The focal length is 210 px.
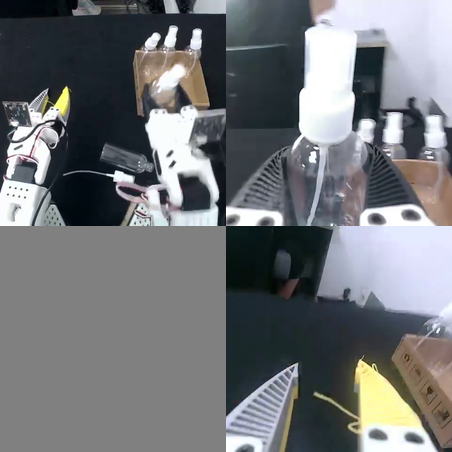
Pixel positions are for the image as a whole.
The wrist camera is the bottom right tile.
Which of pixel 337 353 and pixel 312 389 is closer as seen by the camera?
pixel 312 389

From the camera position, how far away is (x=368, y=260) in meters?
1.81

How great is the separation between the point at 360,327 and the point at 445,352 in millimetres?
161

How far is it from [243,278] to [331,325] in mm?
376

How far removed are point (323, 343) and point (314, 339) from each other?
0.71 inches

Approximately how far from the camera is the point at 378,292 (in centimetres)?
161.0

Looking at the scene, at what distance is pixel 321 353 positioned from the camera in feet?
1.15

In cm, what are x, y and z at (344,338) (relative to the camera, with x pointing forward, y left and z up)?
(40.0, -1.1, 0.0)

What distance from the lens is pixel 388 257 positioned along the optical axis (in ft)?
4.93

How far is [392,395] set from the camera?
101 millimetres

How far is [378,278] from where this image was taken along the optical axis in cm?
162.5

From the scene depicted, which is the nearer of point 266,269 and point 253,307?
point 253,307

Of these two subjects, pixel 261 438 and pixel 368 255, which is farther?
pixel 368 255

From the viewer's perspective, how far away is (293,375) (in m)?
0.12

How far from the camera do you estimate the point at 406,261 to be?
1303mm

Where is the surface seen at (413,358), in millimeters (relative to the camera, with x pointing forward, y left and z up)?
(319, -108, -28)

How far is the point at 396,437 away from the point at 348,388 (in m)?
0.23
